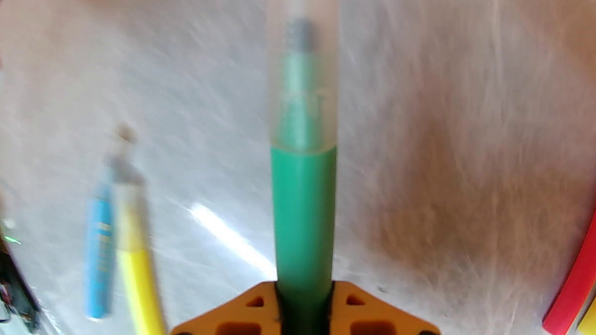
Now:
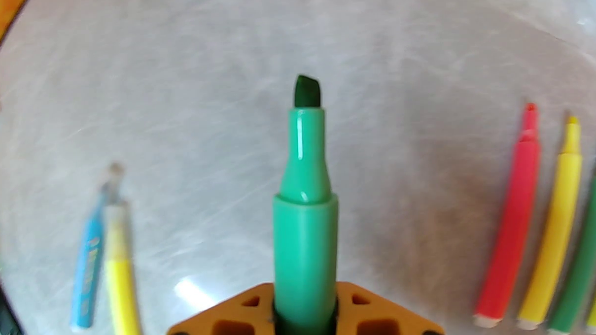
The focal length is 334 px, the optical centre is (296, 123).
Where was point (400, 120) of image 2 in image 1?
[498, 90]
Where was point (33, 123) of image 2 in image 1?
[34, 79]
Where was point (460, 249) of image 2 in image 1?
[543, 257]
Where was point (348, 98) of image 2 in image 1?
[435, 54]
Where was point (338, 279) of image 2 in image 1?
[405, 287]
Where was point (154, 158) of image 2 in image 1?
[172, 122]
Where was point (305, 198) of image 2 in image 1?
moved
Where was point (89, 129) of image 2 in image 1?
[94, 85]
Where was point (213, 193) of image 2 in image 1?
[251, 173]
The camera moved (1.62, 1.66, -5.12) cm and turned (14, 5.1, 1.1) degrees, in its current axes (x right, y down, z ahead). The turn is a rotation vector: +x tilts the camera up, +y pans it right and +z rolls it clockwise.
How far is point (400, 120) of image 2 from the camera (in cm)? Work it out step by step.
Match in image 1: (498, 90)
Lens distortion: too large to triangulate
Estimated depth: about 17.6 cm
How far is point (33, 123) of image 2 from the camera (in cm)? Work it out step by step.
Match in image 1: (34, 79)
Lens distortion: too large to triangulate
Estimated depth: about 24.4 cm
